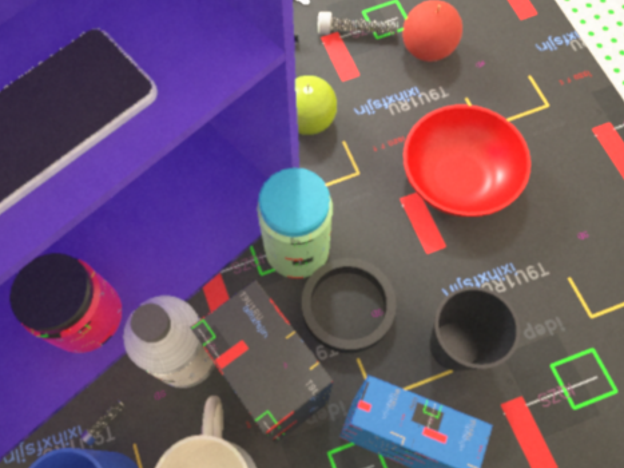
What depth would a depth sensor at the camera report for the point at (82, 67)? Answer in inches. About 16.0in
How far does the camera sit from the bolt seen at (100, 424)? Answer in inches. About 22.4in
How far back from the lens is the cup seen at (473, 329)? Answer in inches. About 23.9in
